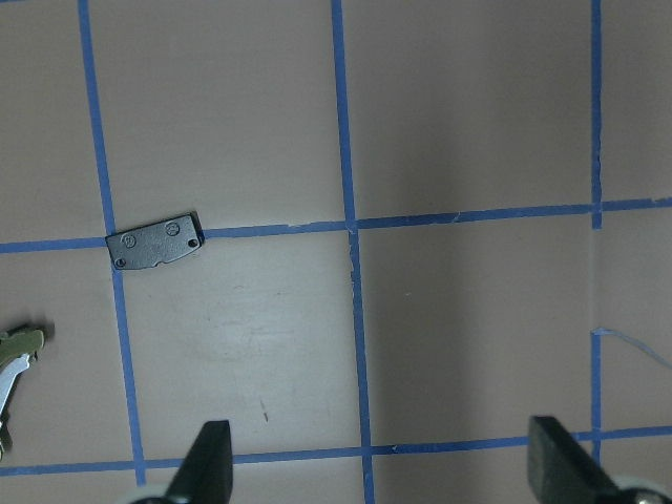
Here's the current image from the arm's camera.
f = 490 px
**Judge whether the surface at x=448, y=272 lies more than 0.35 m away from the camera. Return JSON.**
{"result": true}

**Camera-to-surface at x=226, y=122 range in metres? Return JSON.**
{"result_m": 0.471}

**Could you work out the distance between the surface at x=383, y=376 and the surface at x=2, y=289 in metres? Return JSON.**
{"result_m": 0.399}

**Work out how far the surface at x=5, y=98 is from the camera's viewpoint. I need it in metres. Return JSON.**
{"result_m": 0.469}

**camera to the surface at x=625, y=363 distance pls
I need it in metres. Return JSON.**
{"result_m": 0.500}

